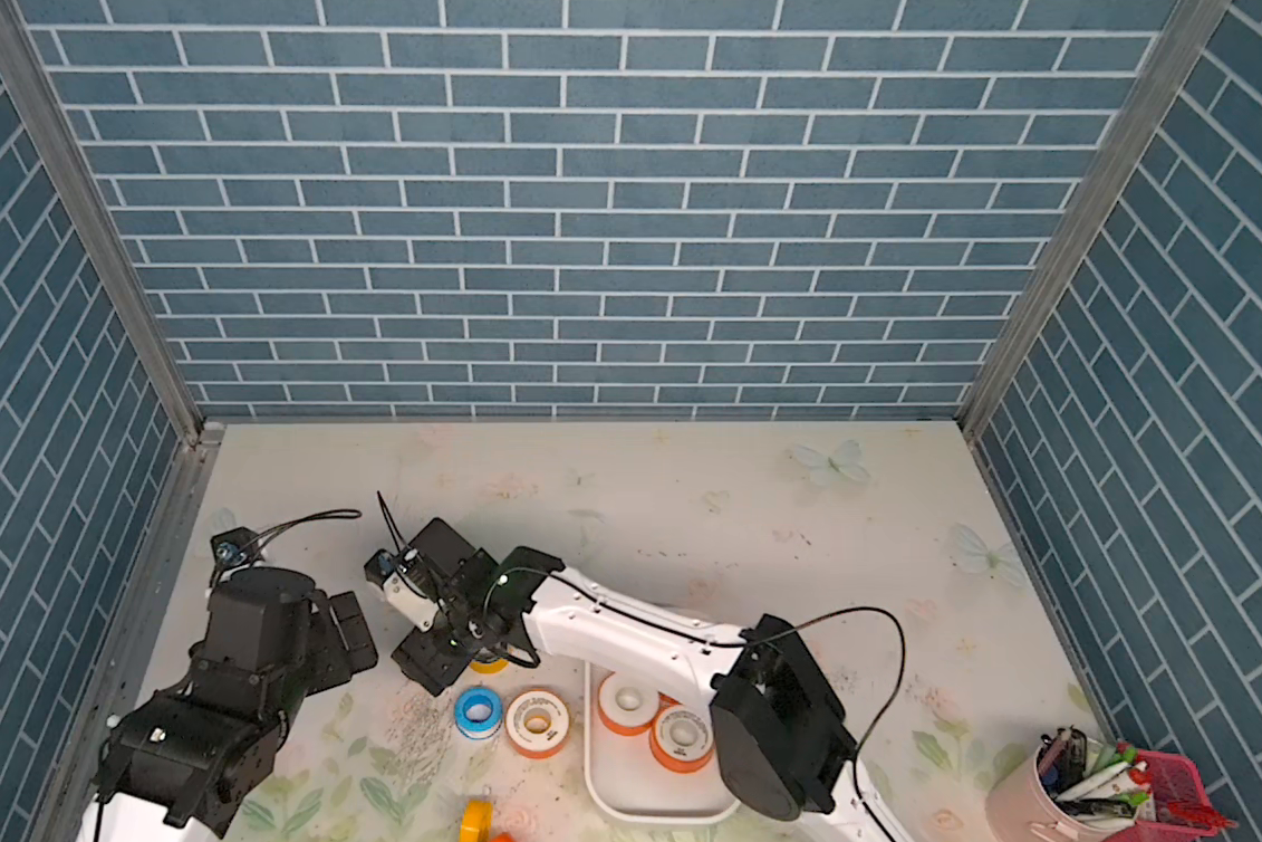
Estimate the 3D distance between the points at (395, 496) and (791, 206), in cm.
64.0
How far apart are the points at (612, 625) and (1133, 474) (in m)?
0.696
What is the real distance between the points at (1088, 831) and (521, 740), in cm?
54.4
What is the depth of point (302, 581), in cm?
58.0
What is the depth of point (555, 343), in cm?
116.9
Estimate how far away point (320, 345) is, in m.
1.165
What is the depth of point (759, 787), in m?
0.587
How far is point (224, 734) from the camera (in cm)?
49.7
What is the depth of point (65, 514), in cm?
96.2
